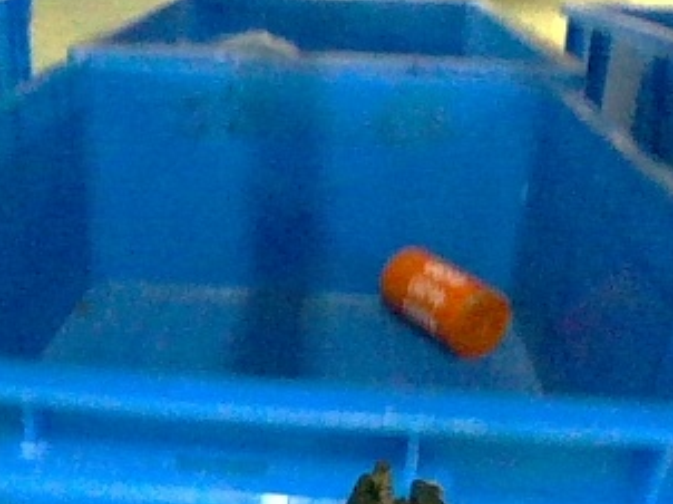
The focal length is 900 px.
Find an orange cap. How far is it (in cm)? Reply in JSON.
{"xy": [444, 302], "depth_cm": 54.5}
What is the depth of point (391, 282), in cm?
58.2
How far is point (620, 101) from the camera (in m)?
0.82
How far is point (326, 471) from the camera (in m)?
0.19
